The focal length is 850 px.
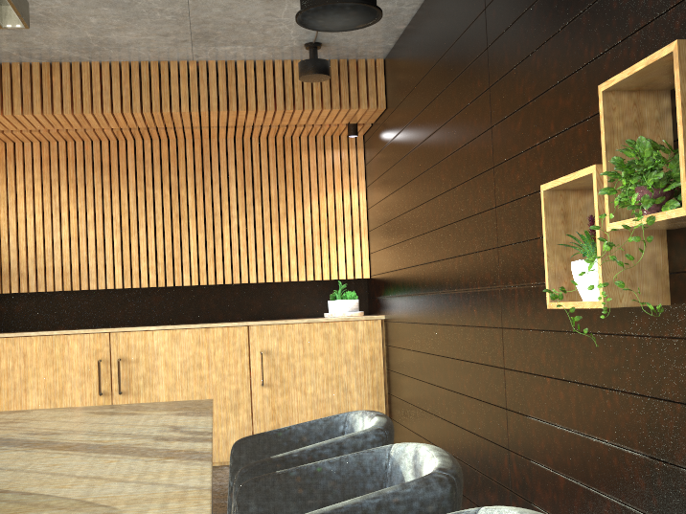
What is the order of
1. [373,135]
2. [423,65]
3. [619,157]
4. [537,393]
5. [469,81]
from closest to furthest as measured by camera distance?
[619,157] → [537,393] → [469,81] → [423,65] → [373,135]

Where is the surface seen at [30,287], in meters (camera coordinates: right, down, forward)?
(-2.95, 0.29, 7.92)

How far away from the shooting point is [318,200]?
28.2 ft

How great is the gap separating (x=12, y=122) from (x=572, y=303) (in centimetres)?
557

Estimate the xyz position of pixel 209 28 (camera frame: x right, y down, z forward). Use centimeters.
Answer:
(-100, -171, 636)

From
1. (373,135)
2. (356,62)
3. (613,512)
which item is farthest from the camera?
(373,135)

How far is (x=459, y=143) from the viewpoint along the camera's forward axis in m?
5.30

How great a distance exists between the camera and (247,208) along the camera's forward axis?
27.2 ft

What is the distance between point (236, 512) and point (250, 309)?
5.75 metres

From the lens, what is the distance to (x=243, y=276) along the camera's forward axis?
8231mm

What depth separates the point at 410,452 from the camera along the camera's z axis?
2634 mm

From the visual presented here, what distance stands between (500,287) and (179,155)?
441 centimetres

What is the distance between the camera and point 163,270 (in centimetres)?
811

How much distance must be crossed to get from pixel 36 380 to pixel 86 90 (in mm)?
2532

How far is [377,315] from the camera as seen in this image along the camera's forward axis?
26.7 ft

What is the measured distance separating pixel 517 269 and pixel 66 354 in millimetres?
4523

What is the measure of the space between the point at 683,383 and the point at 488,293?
202 centimetres

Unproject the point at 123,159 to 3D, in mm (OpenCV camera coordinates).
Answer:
(-2112, -938, 8123)

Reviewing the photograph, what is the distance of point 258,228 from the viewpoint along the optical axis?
8282mm

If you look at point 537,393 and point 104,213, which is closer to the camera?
point 537,393

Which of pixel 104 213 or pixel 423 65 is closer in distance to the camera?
pixel 423 65

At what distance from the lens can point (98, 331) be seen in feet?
24.2

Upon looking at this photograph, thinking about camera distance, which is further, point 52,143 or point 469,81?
point 52,143
